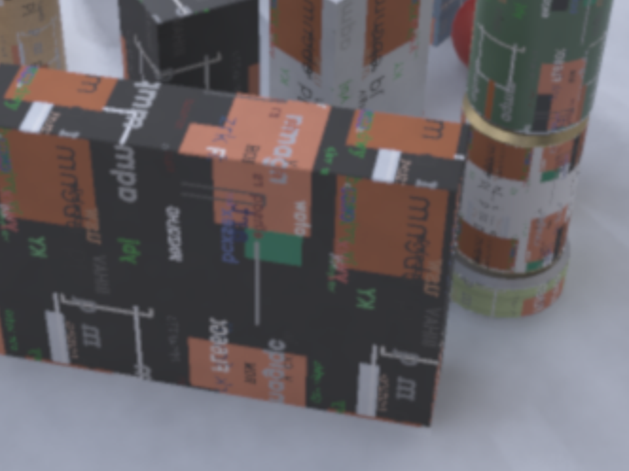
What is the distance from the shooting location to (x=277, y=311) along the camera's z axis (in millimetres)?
832

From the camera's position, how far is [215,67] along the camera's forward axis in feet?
2.898

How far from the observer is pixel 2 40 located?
1.056 metres

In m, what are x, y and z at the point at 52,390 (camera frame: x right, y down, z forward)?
(-0.160, 0.095, 0.889)

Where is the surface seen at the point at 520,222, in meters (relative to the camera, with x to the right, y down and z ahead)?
(0.123, -0.008, 0.889)

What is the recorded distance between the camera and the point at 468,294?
0.933 metres

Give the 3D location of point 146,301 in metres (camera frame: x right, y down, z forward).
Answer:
(-0.097, 0.039, 0.848)

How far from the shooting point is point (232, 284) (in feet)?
2.705

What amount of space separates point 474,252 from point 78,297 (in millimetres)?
247

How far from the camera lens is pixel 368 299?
0.811 m

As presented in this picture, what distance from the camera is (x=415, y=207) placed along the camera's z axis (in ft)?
2.491

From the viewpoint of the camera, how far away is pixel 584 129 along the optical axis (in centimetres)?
86.4

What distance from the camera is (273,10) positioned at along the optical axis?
98.3 cm
